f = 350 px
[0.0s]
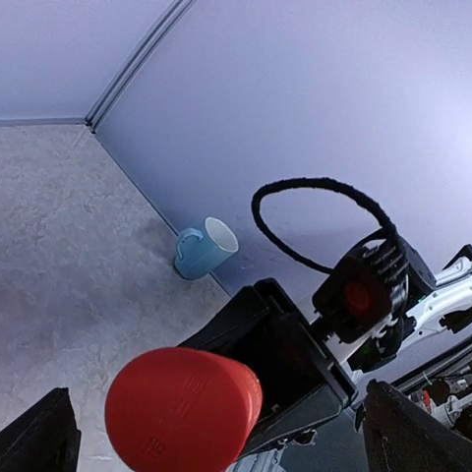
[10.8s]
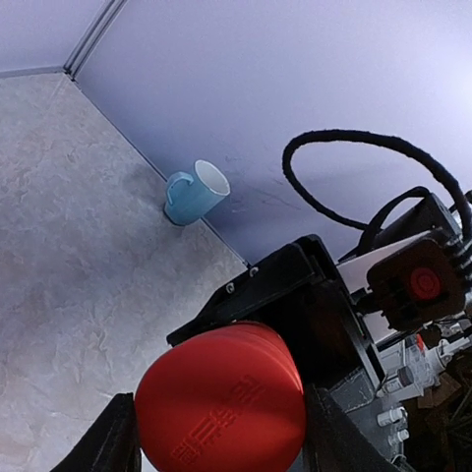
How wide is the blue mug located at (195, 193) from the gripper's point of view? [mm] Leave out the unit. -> 128
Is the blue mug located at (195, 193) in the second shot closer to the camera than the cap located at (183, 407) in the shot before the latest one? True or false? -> false
